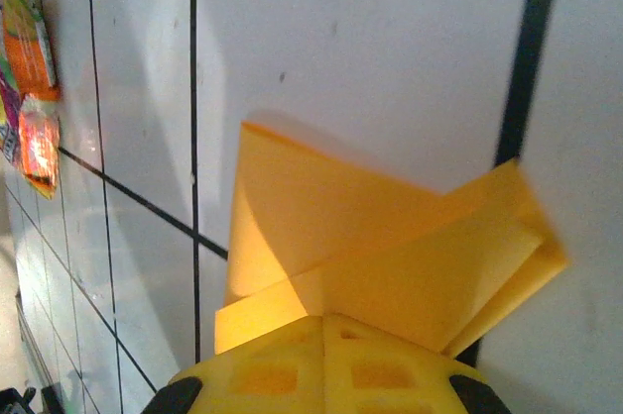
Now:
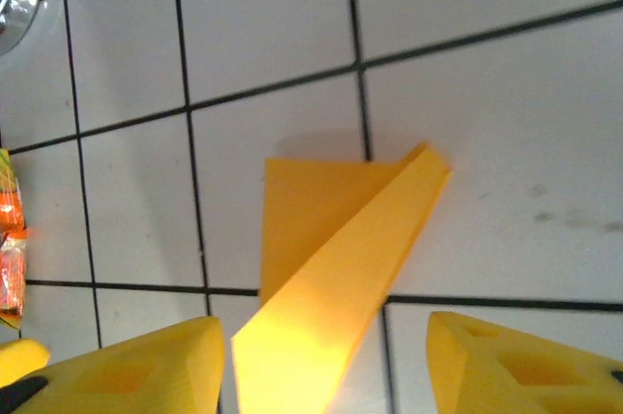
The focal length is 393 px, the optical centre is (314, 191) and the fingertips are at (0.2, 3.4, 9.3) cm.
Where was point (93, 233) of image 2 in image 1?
[102, 110]
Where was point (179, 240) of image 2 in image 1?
[173, 147]
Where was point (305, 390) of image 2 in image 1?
out of view
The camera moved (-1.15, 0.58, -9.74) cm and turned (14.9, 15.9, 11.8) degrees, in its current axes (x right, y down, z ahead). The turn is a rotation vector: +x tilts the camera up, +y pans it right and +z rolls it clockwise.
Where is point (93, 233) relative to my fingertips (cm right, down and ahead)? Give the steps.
Match in image 1: (102, 110)
Lens distortion: small
Corrected for the turn = (102, 110) rotated by (-14.9, -15.9, -11.8) degrees = (-71, 275)
Shift in x = -71 - 93 = -164 px
Pixels from centre = -71 - 314 = -385 px
Depth = (focal length * move right - pixels from centre * move ahead) / shift = (393 * (-1.15) - (-385) * (-9.74)) / (-164) = (-451.95 - 3749.9) / (-164) = -4201.85 / (-164) = 25.6 cm
Right of the camera = (x - centre x) * depth / focal length = (93 - 314) * 25.6 / 393 = -14.4 cm
Down from the camera = (y - centre y) * depth / focal length = (233 - 191) * 25.6 / 393 = 2.7 cm
Offset = (right, down, depth) - fingertips = (-14.4, 2.7, 25.6) - (0.2, 3.4, 9.3) = (-14.6, -0.7, 16.3) cm
If I closed now, would that point be between the fingertips? no
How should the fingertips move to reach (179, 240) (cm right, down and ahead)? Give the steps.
Match in image 1: (173, 147)
Lens distortion: small
Corrected for the turn = (173, 147) rotated by (-14.9, -15.9, -11.8) degrees = (33, 299)
Shift in x = 33 - 179 = -146 px
Pixels from centre = 33 - 314 = -281 px
Depth = (focal length * move right - pixels from centre * move ahead) / shift = (393 * (-1.15) - (-281) * (-9.74)) / (-146) = (-451.95 - 2736.94) / (-146) = -3188.89 / (-146) = 21.8 cm
Right of the camera = (x - centre x) * depth / focal length = (179 - 314) * 21.8 / 393 = -7.5 cm
Down from the camera = (y - centre y) * depth / focal length = (240 - 191) * 21.8 / 393 = 2.7 cm
Offset = (right, down, depth) - fingertips = (-7.5, 2.7, 21.8) - (0.2, 3.4, 9.3) = (-7.7, -0.7, 12.5) cm
If I closed now, would that point be between the fingertips? no
